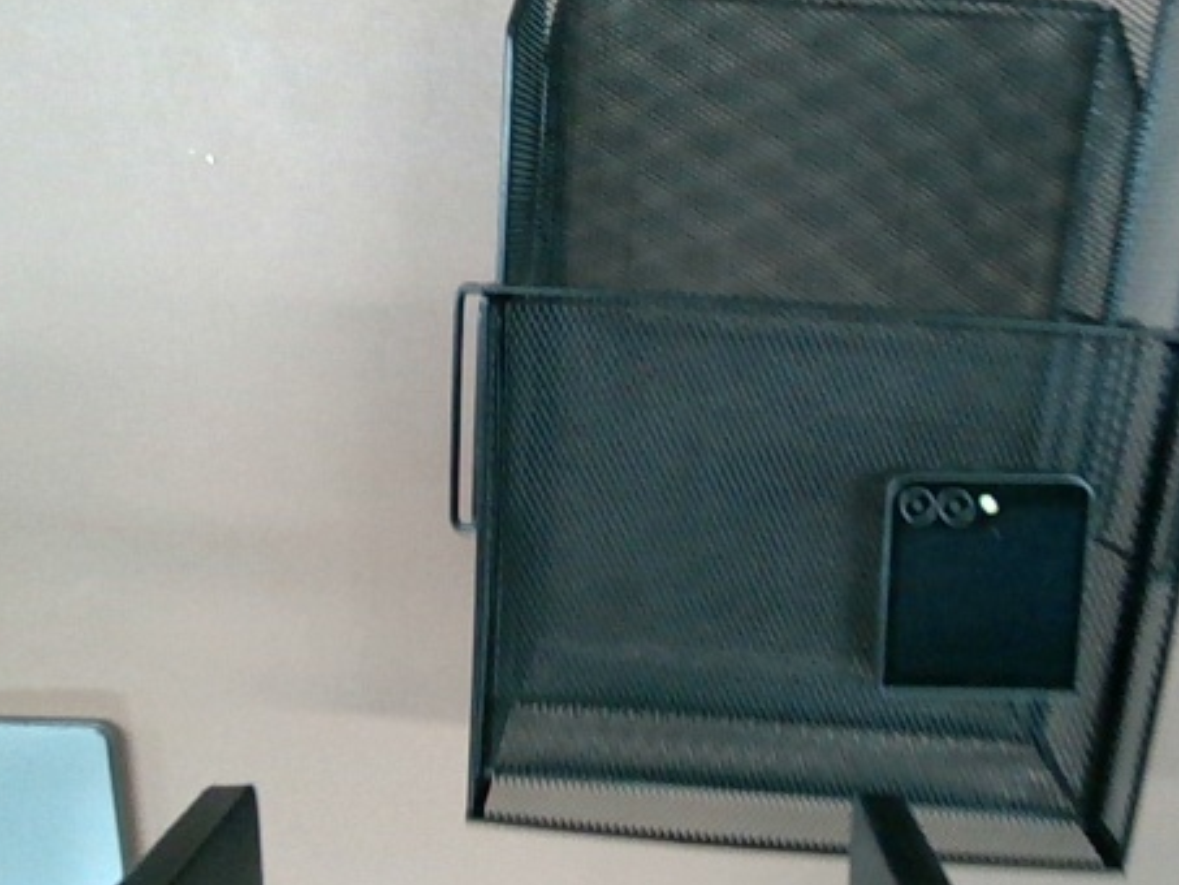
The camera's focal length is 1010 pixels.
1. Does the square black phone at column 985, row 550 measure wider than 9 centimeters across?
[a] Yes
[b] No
[b] No
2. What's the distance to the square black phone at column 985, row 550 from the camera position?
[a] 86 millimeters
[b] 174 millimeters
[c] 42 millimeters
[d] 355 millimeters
[d] 355 millimeters
